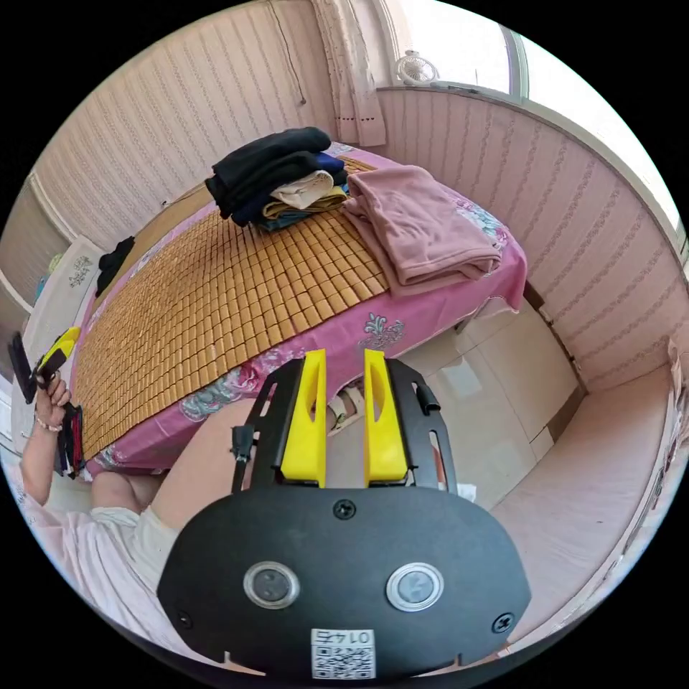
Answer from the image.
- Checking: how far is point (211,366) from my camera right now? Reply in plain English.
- The depth of point (211,366) is 355 millimeters.
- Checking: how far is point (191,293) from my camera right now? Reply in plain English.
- The depth of point (191,293) is 453 millimeters.
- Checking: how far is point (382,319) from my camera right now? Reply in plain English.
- The depth of point (382,319) is 370 millimeters.
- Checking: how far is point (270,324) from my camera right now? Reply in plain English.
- The depth of point (270,324) is 366 millimeters.
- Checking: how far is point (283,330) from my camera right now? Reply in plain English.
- The depth of point (283,330) is 355 millimeters.
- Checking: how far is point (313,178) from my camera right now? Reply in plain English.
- The depth of point (313,178) is 390 millimeters.
